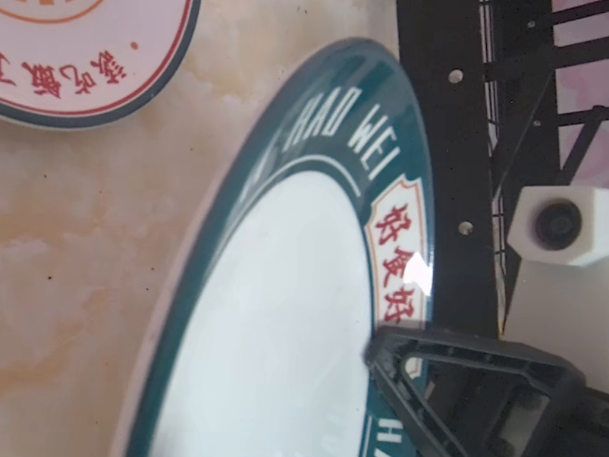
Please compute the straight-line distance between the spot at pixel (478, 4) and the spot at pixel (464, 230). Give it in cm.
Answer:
13.6 centimeters
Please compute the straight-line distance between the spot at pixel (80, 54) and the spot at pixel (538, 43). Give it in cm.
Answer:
56.3 centimeters
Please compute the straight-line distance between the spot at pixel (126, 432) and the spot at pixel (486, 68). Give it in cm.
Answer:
37.4 centimeters
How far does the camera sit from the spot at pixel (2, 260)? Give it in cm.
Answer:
15.7 centimeters
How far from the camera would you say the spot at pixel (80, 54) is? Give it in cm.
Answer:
18.6 centimeters
